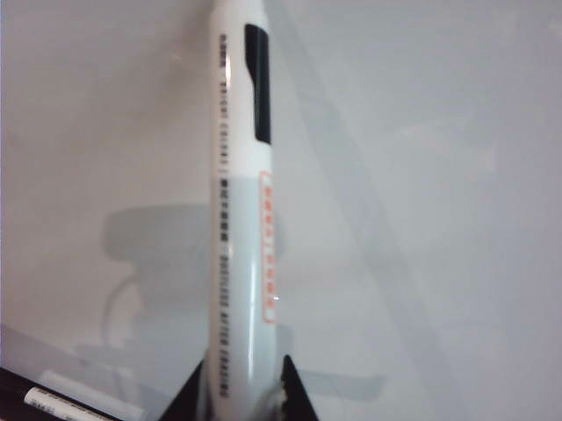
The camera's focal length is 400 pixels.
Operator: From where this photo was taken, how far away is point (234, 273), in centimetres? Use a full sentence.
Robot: From the lens, point (234, 273) is about 9.2 cm away.
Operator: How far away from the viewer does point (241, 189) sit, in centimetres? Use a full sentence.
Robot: In camera coordinates, point (241, 189) has a depth of 9.4 cm.
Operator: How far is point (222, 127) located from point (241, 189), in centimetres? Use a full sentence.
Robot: The straight-line distance between point (222, 127) and point (241, 189) is 1.5 cm.
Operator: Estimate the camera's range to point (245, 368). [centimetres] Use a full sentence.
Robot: The image puts point (245, 368) at a depth of 8.9 cm.
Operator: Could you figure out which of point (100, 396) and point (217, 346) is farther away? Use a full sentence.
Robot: Checking point (100, 396) against point (217, 346), the farther from the camera turns out to be point (100, 396).
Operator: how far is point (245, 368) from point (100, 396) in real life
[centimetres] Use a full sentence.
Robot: distance from point (100, 396) to point (245, 368) is roughly 31.0 cm
